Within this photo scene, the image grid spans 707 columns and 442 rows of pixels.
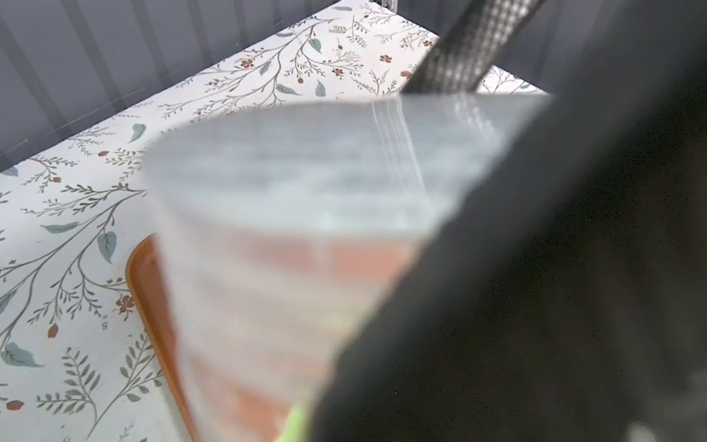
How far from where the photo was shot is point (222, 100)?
51.6cm

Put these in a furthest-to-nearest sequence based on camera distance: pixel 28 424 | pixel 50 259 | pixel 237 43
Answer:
pixel 237 43 > pixel 50 259 > pixel 28 424

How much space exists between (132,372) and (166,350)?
26mm

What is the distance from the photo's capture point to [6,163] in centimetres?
46.0

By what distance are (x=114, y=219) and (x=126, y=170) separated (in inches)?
2.25

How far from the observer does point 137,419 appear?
31.2 cm

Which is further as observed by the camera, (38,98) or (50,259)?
(38,98)

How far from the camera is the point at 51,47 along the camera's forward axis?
1.441ft

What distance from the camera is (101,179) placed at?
44.4cm

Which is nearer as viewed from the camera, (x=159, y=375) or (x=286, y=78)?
(x=159, y=375)

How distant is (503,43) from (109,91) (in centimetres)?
51.1

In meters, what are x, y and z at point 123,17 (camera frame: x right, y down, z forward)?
(-0.219, -0.186, 0.468)

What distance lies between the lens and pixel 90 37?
18.02 inches

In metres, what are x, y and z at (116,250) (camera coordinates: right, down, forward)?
(-0.195, 0.025, 0.395)

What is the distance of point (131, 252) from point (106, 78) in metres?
0.21

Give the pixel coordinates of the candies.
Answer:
[294,263]

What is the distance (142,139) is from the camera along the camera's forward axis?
1.560 feet

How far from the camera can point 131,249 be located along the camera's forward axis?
15.60 inches
